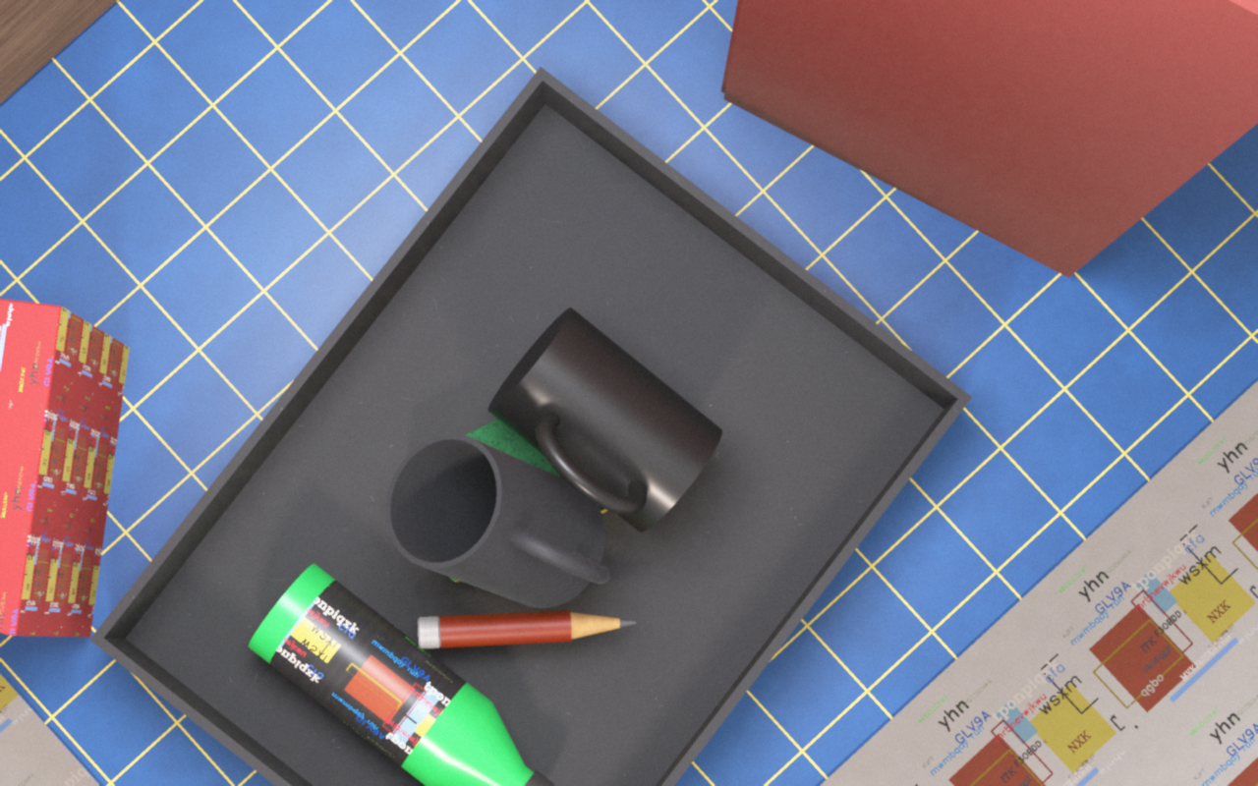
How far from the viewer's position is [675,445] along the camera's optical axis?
63.31 inches

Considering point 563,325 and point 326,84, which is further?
point 326,84

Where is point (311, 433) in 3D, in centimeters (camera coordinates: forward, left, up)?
(170.7, 18.2, -2.3)

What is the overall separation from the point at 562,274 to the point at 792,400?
0.150 meters

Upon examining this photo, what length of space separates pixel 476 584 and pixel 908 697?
0.275m

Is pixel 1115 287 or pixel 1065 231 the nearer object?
pixel 1065 231

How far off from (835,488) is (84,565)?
0.425 meters

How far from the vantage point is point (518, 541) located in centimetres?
154.4

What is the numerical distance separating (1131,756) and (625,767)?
0.875 m

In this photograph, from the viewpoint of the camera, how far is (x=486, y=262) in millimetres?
1715

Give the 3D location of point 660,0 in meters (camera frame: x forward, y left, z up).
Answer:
(1.732, -0.019, 0.228)

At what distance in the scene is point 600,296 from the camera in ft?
5.623

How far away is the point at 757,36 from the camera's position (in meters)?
1.524

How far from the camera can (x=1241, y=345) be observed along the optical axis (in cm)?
171.6

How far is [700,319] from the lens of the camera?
171.3cm

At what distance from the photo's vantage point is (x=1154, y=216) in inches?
67.79

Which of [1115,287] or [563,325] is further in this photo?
[1115,287]
